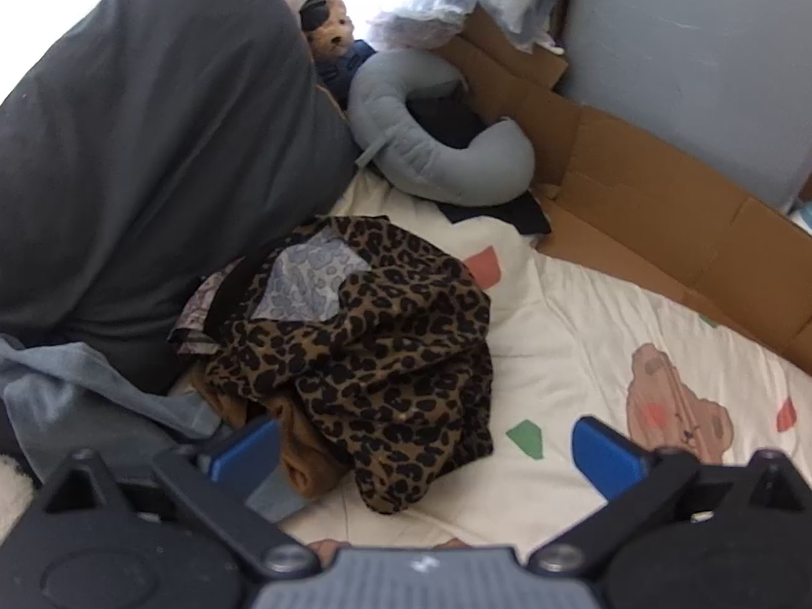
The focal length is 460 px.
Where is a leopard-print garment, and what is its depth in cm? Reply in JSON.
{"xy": [392, 378], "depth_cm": 44.5}
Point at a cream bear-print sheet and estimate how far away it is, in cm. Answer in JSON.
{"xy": [579, 341], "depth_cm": 61.6}
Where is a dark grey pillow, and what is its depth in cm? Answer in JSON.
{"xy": [174, 133], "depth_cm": 40.7}
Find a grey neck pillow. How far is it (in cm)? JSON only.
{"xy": [489, 172], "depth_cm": 63.8}
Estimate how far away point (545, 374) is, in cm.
58.9
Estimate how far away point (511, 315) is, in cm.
63.6
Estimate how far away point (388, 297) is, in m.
0.441
